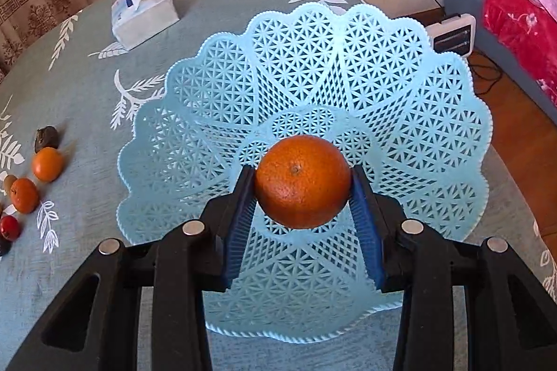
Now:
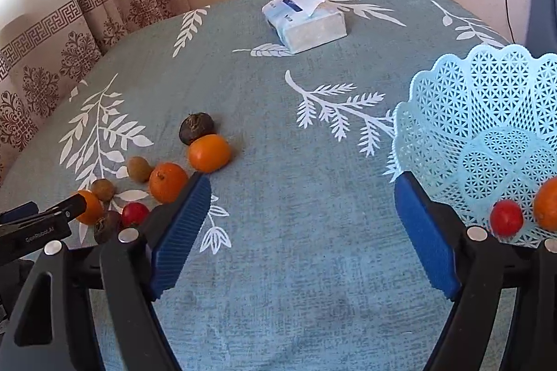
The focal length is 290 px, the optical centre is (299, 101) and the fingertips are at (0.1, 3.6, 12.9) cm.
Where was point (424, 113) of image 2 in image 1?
[187, 105]
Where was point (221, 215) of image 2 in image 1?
[54, 219]
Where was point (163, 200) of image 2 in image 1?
[23, 211]
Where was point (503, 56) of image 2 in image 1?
[296, 19]
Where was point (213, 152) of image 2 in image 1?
[46, 164]
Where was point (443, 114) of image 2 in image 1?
[217, 102]
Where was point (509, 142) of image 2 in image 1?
[303, 126]
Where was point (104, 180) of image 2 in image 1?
out of view
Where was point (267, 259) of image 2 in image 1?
[76, 256]
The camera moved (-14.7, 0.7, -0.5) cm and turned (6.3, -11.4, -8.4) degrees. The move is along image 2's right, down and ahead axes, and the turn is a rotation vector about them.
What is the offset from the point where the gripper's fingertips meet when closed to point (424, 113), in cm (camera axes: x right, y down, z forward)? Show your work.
In image 1: (187, 105)
Lens distortion: too large to triangulate
Depth: about 22.6 cm
Right of the camera: about 10.4 cm
Down from the camera: about 1.0 cm
Offset = (right, down, depth) - fingertips = (10.4, 1.0, 22.6) - (0.1, 3.6, 12.9) = (10.3, -2.6, 9.7) cm
If I closed now, would that point be between the fingertips? no
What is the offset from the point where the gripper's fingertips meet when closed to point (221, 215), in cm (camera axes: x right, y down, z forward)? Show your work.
In image 1: (54, 219)
Lens distortion: too large to triangulate
Depth: about 22.5 cm
Right of the camera: about -6.6 cm
Down from the camera: about 9.6 cm
Offset = (right, down, depth) - fingertips = (-6.6, 9.6, 22.5) - (0.1, 3.6, 12.9) = (-6.7, 6.0, 9.6) cm
If I closed now, would that point be between the fingertips? no
